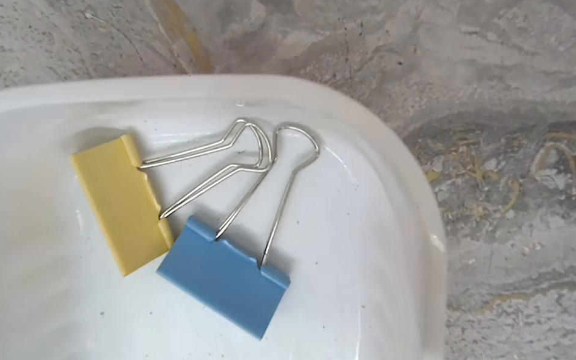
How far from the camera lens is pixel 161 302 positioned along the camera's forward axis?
18.7 centimetres

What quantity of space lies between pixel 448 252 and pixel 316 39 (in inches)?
3.88

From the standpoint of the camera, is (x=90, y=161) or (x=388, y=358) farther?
(x=388, y=358)

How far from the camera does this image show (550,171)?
163 millimetres

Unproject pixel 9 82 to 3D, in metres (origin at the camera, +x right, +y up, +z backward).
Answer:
(-0.127, 0.041, -0.181)

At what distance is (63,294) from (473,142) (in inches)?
7.29

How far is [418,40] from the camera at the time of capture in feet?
0.524

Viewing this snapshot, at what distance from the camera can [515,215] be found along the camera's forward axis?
0.167 meters

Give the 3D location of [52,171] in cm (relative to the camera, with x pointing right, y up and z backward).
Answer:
(-9.9, 0.3, -16.8)

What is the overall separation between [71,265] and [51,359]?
1.46 inches

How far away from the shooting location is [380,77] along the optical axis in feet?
0.536

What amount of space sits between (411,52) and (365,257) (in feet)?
0.260

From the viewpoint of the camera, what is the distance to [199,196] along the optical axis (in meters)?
0.177

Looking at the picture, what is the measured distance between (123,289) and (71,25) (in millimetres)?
112

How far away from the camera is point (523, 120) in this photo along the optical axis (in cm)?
16.1

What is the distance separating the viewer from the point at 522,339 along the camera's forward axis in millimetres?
175

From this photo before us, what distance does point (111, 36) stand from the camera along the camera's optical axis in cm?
17.2

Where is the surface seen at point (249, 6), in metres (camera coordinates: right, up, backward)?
(-0.016, 0.065, -0.164)

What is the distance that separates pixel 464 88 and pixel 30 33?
18.4 centimetres
